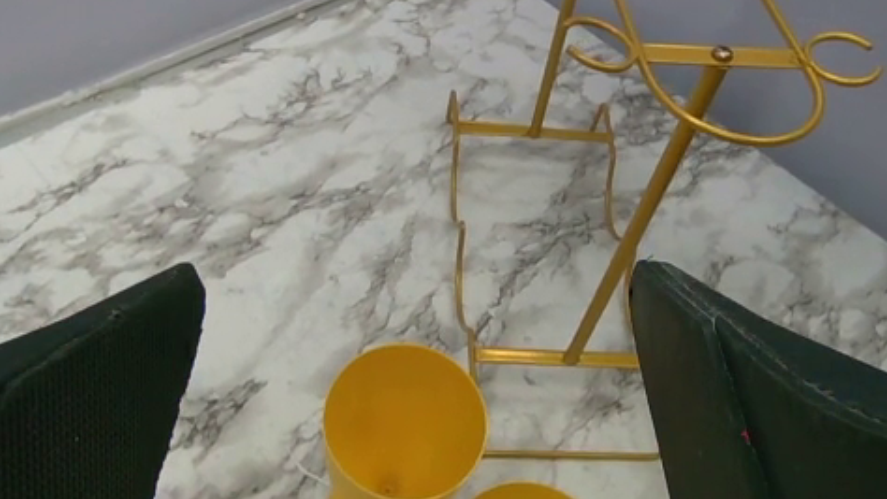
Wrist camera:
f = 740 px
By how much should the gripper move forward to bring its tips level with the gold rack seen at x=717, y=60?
Around 16.8 centimetres
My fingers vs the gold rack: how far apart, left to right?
12.6 centimetres to the right
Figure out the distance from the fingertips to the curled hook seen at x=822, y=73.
Around 26.0 centimetres
